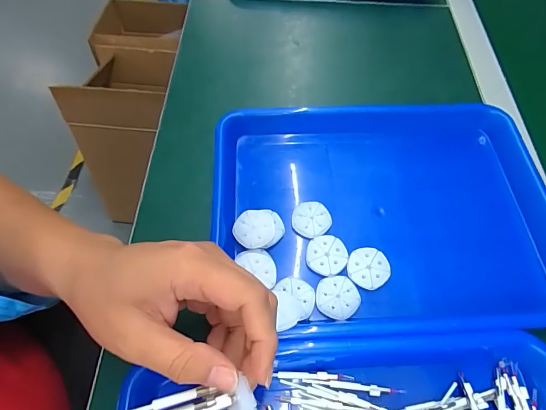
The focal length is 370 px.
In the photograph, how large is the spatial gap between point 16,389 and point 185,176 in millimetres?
241

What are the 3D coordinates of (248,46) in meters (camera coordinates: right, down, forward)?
(-0.034, -0.221, 0.520)

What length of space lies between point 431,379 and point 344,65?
15.36 inches

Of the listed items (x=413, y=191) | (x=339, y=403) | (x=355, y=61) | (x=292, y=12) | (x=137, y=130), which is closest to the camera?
(x=339, y=403)

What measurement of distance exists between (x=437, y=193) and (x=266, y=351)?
26.7 centimetres

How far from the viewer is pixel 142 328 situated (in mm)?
220

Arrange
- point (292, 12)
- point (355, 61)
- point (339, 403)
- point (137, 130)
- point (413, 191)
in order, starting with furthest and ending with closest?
point (137, 130), point (292, 12), point (355, 61), point (413, 191), point (339, 403)

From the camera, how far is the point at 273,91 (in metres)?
0.47

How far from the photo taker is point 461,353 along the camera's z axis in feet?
0.96

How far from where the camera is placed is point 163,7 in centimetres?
102.2

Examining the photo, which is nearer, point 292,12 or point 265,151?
point 265,151

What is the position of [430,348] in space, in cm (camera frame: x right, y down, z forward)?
(12.5, 11.3, 28.9)

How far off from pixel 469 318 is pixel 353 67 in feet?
1.14

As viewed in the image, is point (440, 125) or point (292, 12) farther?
point (292, 12)

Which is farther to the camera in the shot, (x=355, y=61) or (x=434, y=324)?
(x=355, y=61)

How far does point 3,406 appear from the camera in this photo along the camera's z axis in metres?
0.31

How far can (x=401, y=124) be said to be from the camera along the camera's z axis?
41.2 centimetres

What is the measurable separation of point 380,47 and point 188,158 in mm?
319

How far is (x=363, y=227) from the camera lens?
366mm

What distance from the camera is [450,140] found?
1.344 feet

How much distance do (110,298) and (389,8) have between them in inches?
22.31

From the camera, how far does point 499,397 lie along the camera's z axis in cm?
27.9

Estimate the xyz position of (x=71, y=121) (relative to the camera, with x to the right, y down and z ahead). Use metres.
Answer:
(-0.470, -0.195, 0.893)
